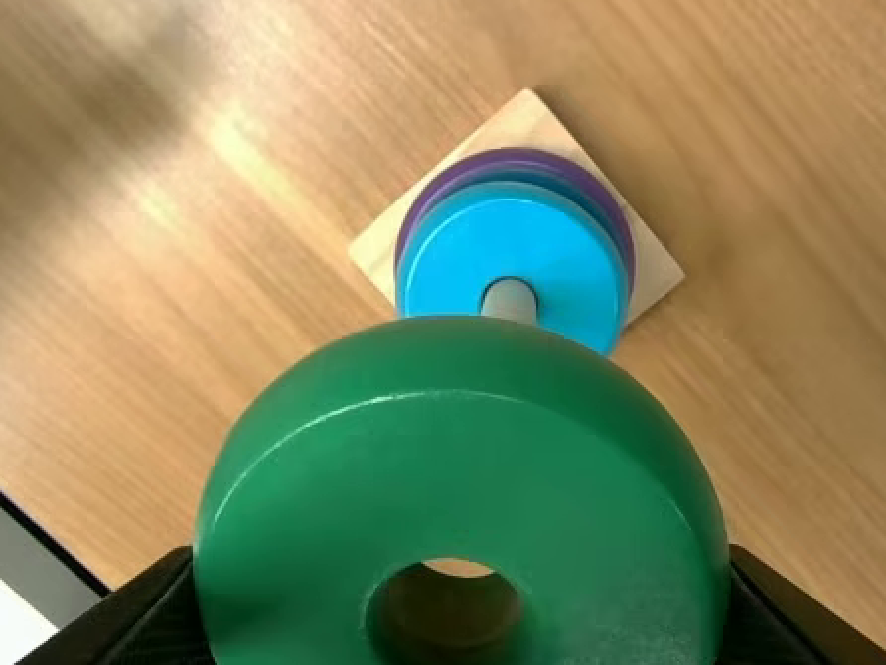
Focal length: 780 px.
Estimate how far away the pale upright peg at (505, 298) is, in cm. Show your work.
Real size: about 1.4 cm
Opposite edges: (482, 294), (537, 304)
Size in pixels = sqrt((537 - 482)^2 + (304 - 294)^2) = 56 px
Distance = focal length * real size / size in pixels = 780 * 1.4 / 56 = 19.5 cm
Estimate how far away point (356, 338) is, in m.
0.088
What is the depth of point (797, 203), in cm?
27.1
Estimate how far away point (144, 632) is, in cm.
7.3
